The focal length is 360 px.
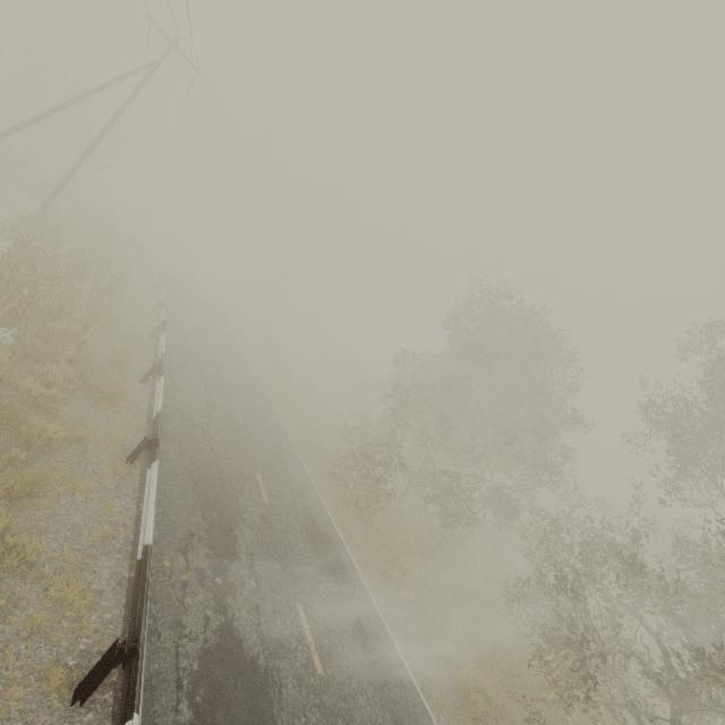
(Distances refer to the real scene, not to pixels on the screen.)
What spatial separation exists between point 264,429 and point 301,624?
9854mm

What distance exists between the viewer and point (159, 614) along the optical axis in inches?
240

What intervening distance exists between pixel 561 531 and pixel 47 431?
1747 cm

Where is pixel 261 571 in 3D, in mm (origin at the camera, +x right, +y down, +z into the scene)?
(-2406, 4959, 8602)

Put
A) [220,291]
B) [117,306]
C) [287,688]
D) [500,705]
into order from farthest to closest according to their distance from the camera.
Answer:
[220,291] → [117,306] → [500,705] → [287,688]

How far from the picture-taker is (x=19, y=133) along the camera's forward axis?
34.9 m

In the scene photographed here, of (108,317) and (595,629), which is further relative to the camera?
(108,317)

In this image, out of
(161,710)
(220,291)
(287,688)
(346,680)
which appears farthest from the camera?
(220,291)

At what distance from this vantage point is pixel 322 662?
298 inches

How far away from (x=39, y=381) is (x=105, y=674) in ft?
22.8

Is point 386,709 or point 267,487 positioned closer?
point 386,709

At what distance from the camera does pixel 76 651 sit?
4973 millimetres

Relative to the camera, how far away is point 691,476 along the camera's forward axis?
1294 cm

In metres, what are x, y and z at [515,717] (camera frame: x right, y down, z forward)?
(4.65, 10.75, 10.98)

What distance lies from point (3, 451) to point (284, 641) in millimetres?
6578

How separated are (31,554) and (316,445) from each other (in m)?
15.6

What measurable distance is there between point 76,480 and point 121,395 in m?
3.80

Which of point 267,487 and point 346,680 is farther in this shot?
point 267,487

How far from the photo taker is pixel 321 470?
18.4 meters

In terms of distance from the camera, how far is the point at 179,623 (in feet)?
20.3

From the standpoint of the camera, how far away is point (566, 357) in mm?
20406

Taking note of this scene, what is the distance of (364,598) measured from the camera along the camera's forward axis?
10.9 metres
